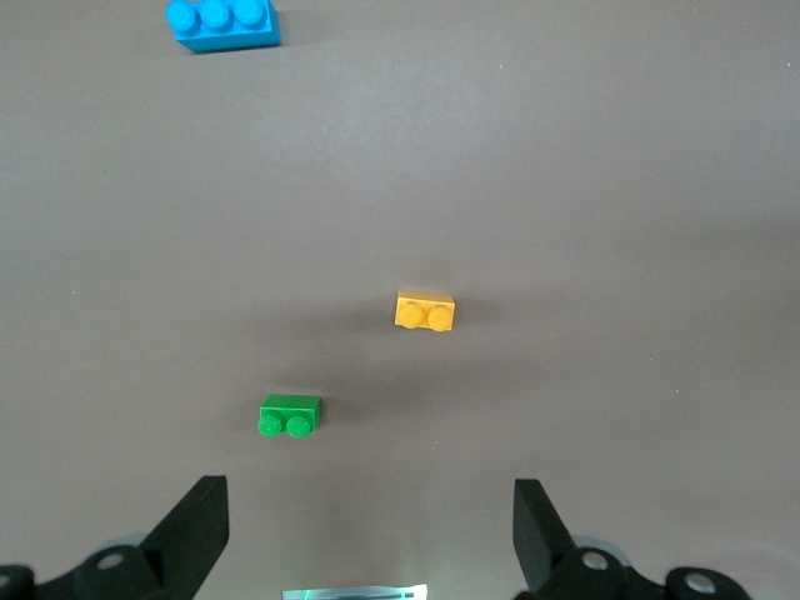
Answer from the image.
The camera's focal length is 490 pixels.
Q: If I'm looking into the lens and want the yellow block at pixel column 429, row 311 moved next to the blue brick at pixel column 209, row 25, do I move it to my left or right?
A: right
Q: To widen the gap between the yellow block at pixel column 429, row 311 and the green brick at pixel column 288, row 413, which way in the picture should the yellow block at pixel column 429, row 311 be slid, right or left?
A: right
